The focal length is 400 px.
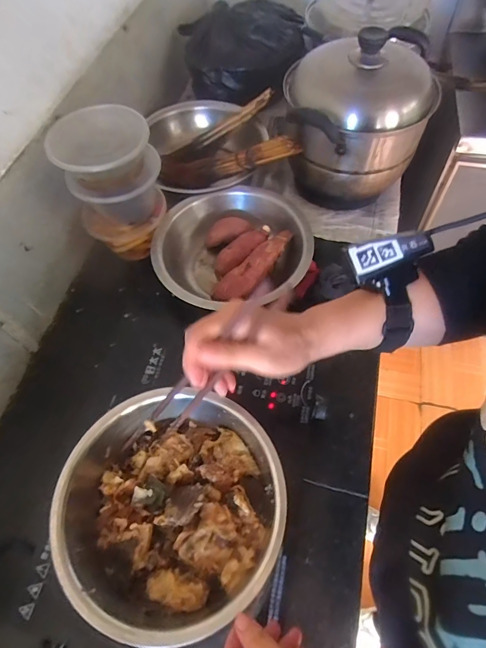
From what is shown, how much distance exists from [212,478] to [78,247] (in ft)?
1.554

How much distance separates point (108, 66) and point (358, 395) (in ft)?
2.246

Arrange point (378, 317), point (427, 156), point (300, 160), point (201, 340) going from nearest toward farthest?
point (201, 340) < point (378, 317) < point (300, 160) < point (427, 156)

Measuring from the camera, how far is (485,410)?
0.237 metres

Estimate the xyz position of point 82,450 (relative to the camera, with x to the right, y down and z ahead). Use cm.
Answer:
(-16.5, 12.9, 40.5)

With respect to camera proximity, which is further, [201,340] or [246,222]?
[246,222]

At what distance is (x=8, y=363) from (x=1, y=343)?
0.035m

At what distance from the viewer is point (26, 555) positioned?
0.495 metres

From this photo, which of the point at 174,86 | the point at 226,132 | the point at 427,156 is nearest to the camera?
the point at 226,132

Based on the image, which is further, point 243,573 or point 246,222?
point 246,222

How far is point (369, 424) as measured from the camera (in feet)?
1.851

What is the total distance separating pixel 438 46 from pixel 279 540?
4.096 ft

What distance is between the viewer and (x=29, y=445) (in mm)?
563

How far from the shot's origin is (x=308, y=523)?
50.3 cm

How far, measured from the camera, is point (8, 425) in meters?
0.575

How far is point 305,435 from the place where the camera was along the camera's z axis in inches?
21.68

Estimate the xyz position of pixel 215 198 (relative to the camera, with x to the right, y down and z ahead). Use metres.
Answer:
(-0.050, -0.227, 0.716)

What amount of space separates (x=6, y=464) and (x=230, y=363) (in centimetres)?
42.5

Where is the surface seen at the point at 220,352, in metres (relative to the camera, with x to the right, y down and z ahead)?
(-0.018, 0.022, 0.310)

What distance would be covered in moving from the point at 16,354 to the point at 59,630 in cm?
36.0

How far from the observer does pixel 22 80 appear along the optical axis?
0.520 m

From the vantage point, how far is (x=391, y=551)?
1.201 feet

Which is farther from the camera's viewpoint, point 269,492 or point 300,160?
point 300,160
